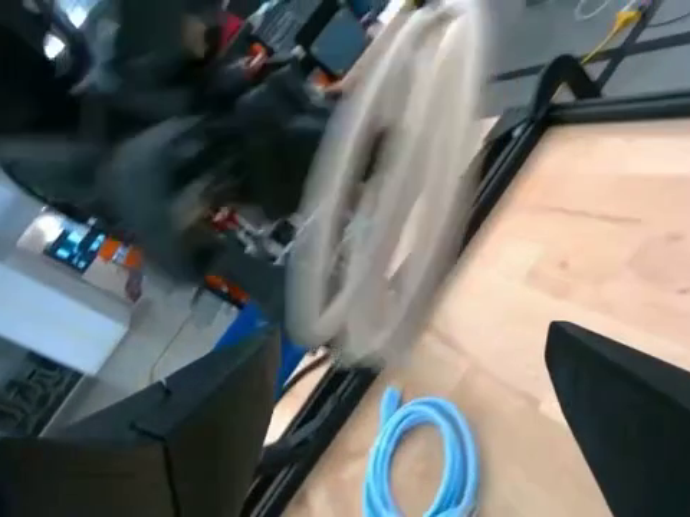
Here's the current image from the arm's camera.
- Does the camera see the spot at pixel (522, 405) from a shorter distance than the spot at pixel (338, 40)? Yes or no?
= yes
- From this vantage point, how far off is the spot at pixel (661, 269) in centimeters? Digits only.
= 35.2
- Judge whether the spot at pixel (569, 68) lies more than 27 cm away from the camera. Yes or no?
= yes
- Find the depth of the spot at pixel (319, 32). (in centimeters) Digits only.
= 201.7
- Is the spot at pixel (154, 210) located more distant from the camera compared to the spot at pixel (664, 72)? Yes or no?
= no
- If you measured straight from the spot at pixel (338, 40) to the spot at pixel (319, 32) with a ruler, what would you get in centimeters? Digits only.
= 8.9
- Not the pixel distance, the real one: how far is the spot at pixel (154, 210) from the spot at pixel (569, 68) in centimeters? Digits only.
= 57.9
